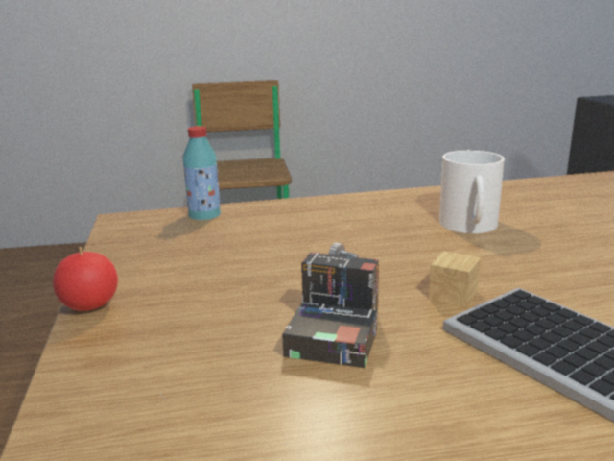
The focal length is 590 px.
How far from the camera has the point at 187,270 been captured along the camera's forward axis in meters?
0.814

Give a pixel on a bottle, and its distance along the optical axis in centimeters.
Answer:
(200, 176), 97.8 centimeters

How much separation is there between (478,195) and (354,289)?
31.4 cm

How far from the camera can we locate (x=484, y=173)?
2.898 ft

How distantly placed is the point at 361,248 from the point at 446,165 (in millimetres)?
189

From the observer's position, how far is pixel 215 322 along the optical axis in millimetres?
679

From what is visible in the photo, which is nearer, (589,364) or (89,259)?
(589,364)

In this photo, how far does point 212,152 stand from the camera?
985 millimetres

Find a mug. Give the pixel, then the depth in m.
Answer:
[471, 191], 0.894 m

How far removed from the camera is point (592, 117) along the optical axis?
1.776m

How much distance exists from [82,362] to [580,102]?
5.591 ft

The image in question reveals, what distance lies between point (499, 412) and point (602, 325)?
18.3 cm

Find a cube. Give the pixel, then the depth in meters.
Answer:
(454, 279), 0.692 meters

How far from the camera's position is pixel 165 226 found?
98.1cm

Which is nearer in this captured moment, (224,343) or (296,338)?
(296,338)

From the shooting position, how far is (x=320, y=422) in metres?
0.512

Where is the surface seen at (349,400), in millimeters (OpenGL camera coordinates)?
(39, -155, -538)

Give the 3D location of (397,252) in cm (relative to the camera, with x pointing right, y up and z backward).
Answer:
(13.1, -3.1, -85.5)

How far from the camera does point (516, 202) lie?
105.2 cm

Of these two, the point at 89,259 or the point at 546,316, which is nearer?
the point at 546,316

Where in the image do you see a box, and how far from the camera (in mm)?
(330, 334), 593 mm
